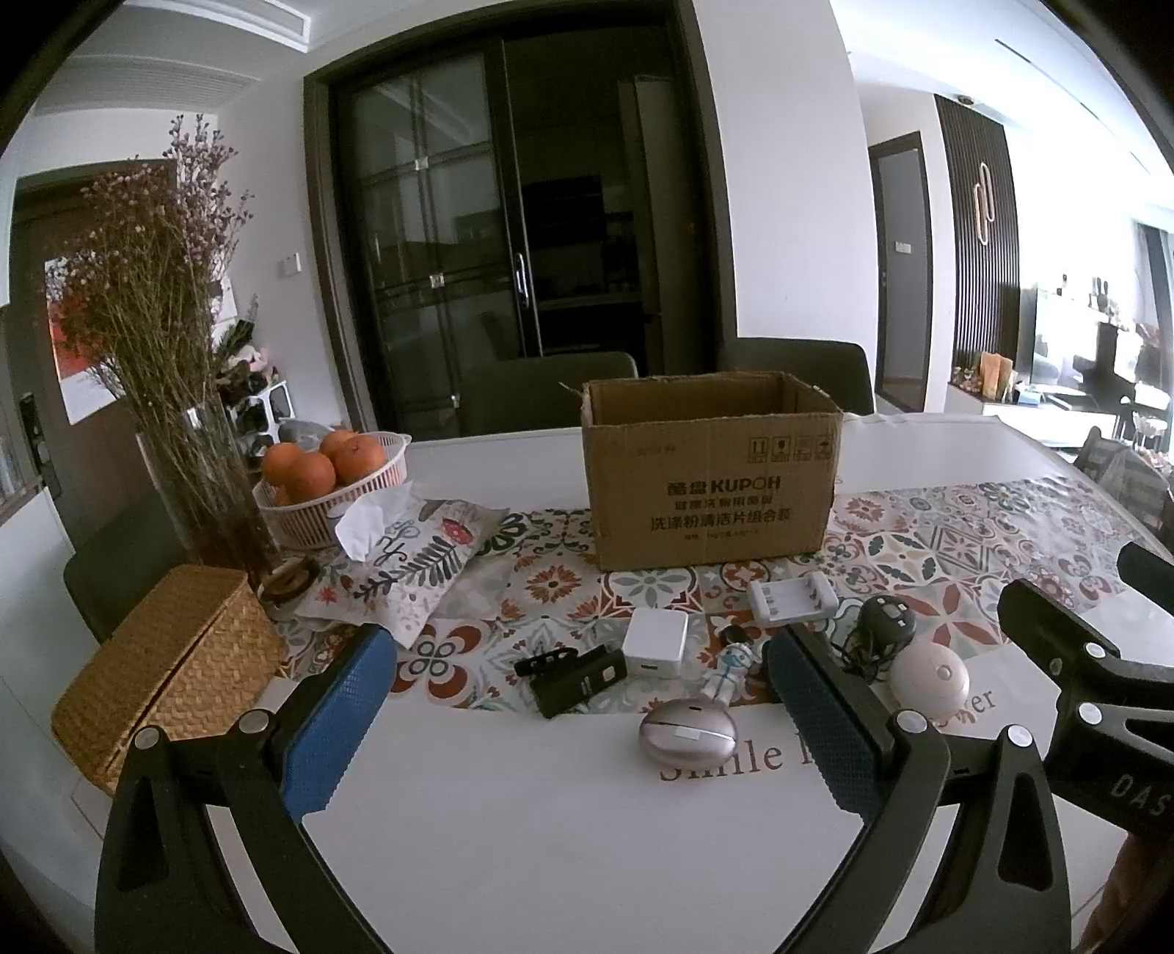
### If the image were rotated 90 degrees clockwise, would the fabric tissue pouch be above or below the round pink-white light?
Above.

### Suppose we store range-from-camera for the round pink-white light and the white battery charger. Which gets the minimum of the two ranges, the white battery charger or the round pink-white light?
The round pink-white light.

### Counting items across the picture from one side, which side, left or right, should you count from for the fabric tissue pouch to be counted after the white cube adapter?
Right.

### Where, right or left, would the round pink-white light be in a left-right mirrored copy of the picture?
Left.

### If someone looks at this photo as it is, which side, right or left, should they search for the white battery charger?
Right.

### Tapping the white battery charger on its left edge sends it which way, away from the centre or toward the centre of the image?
Away from the centre.

